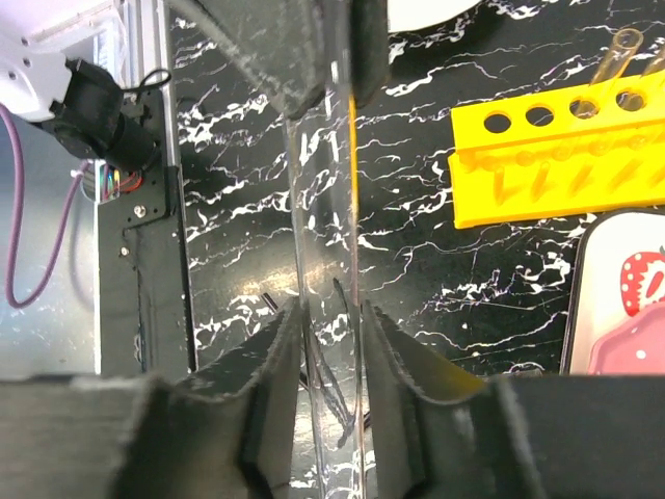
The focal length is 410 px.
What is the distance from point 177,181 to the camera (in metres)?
0.52

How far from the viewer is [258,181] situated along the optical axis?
1.594 feet

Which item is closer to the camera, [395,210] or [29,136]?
[395,210]

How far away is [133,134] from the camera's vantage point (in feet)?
1.60

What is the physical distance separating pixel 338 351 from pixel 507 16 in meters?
0.47

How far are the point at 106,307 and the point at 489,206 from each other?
0.46 m

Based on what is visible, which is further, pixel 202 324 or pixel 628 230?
pixel 202 324

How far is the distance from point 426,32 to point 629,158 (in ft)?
0.85

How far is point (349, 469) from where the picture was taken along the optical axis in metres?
0.15

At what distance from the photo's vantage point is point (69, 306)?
517mm

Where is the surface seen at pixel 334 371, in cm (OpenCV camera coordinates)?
(-0.1, 3.8, 13.1)

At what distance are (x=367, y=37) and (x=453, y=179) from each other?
1.096 ft

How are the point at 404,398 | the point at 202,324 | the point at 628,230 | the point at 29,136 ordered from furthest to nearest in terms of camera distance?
the point at 29,136
the point at 202,324
the point at 628,230
the point at 404,398

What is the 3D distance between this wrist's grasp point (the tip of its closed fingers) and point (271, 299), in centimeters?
30.5

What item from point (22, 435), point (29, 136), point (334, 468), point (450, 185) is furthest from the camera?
point (29, 136)

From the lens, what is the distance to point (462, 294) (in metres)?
0.39

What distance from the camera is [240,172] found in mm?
497

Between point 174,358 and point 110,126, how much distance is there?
0.864ft

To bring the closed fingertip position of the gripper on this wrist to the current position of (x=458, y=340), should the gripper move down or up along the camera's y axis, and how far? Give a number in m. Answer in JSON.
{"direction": "down", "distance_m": 0.062}

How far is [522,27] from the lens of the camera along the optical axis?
438 millimetres

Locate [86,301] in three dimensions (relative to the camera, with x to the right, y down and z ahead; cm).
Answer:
(-31.6, 6.1, 51.1)

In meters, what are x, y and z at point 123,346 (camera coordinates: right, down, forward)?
(-0.253, 0.110, 0.479)

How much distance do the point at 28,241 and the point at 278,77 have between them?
25.27 inches

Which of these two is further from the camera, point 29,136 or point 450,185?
point 29,136

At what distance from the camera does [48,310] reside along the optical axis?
0.53 m

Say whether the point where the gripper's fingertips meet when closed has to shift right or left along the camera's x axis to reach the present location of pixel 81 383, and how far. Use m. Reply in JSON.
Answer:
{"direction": "left", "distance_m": 0.020}

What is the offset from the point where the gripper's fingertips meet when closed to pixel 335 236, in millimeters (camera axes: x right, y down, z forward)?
(1, -24, -34)
